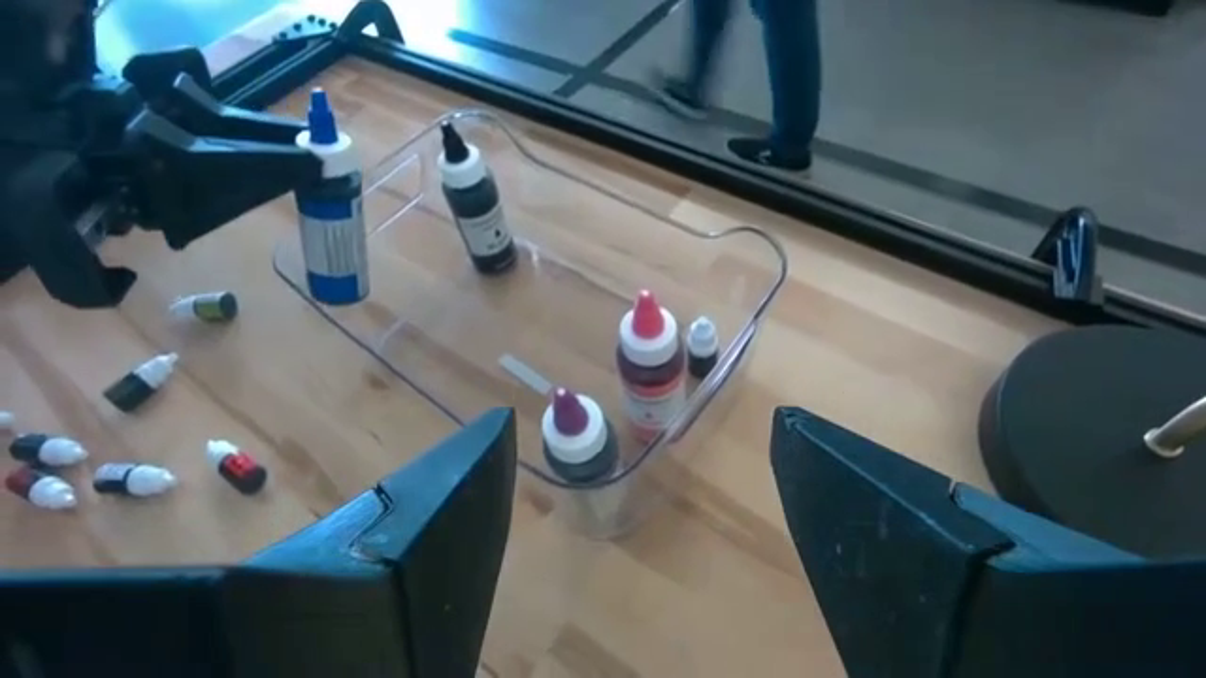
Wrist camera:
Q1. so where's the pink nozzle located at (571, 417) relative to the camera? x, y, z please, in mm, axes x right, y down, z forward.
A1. (-12, 34, 260)

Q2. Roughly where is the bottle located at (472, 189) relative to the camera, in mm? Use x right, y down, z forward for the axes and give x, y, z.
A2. (-81, -94, 393)

